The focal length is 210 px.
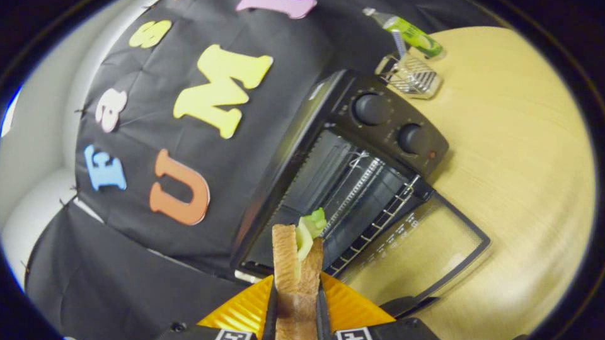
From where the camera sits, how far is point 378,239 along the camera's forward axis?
0.284 meters

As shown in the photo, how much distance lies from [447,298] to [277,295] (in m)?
0.160

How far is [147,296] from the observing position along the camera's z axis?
1.621ft

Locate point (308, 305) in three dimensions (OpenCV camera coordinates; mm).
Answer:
(4, 90, 95)

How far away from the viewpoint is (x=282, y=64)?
590 millimetres

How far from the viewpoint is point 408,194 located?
0.735 ft

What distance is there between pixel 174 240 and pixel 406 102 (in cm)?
102.2

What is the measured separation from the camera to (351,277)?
11.07 inches

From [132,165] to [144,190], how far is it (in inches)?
6.02

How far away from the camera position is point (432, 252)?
179mm

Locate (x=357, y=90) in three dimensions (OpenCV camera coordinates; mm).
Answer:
(51, -87, 178)

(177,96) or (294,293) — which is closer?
(294,293)

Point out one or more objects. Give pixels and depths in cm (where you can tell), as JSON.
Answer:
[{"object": "sandwich", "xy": [296, 261], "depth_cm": 11.6}, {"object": "black toaster oven", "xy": [355, 160]}, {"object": "light wooden table", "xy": [518, 167]}, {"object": "small wire rack holder", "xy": [411, 75]}, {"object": "green-labelled bottle", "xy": [407, 31]}]

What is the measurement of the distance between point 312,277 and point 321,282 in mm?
10

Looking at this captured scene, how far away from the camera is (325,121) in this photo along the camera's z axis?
0.623ft

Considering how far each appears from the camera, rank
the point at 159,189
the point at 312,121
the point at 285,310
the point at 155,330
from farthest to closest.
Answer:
the point at 159,189 > the point at 155,330 > the point at 312,121 > the point at 285,310

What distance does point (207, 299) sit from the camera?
623mm

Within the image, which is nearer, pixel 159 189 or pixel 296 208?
pixel 296 208
